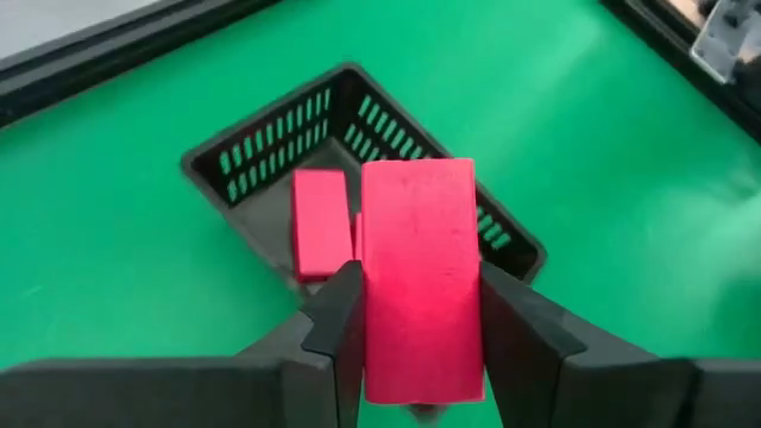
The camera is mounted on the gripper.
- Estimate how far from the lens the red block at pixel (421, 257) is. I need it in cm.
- 10 cm
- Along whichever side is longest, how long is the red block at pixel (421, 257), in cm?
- 6 cm
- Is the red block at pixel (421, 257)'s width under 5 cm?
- yes
